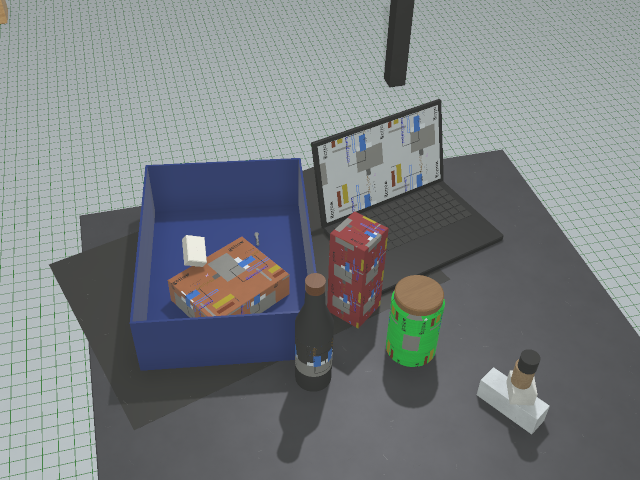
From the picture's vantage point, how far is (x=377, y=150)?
4.955ft

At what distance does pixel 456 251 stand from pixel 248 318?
472 millimetres

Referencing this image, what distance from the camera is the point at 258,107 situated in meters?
3.308

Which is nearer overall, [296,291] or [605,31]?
[296,291]

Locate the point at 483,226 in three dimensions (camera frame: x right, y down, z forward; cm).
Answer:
(32.6, -2.7, 153.3)

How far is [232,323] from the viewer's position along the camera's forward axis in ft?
3.993

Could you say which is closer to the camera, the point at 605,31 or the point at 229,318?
the point at 229,318

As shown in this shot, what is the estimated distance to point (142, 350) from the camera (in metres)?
1.240

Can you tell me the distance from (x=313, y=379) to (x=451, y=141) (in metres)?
2.101

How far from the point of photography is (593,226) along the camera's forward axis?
279.4cm

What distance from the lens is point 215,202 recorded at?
1558 mm

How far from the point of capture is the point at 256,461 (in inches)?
45.58

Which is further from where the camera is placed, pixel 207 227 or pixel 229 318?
pixel 207 227

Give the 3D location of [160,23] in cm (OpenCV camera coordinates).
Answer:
(-79.5, -107.9, 383.0)

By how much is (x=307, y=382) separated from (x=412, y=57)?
2.679m

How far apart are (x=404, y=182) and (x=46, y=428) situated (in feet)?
4.148

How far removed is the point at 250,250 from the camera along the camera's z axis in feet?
4.615

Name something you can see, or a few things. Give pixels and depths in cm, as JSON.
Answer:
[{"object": "box", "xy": [356, 268], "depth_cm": 125.6}]
